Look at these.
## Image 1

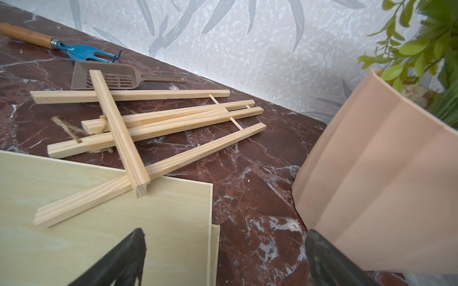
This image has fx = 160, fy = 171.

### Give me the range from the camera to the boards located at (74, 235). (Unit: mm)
149 mm.

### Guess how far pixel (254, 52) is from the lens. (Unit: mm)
429 mm.

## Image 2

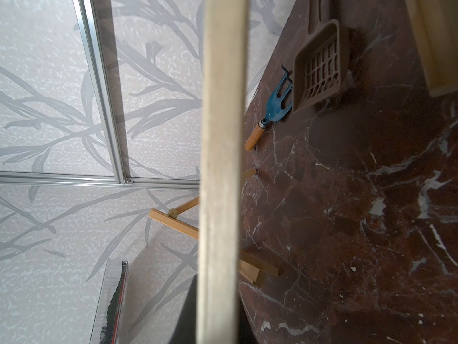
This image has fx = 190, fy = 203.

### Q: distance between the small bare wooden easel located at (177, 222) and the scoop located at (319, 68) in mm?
344 mm.

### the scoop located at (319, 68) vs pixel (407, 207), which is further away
The scoop located at (319, 68).

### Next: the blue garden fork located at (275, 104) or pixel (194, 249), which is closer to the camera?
The blue garden fork located at (275, 104).

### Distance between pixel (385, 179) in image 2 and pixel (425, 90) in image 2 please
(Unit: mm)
83 mm.

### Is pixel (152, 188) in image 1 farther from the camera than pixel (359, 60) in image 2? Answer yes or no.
No.

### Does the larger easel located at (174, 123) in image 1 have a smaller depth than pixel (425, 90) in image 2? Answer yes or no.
No.

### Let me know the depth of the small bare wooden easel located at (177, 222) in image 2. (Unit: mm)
366 mm.

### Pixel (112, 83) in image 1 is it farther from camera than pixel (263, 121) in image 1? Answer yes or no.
No.

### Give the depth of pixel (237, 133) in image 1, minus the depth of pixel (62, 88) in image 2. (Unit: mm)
-147 mm.

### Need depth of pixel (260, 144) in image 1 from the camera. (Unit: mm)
337 mm.

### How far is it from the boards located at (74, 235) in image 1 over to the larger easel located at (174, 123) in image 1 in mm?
171 mm.

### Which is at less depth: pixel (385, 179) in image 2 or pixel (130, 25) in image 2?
Pixel (385, 179) in image 2.

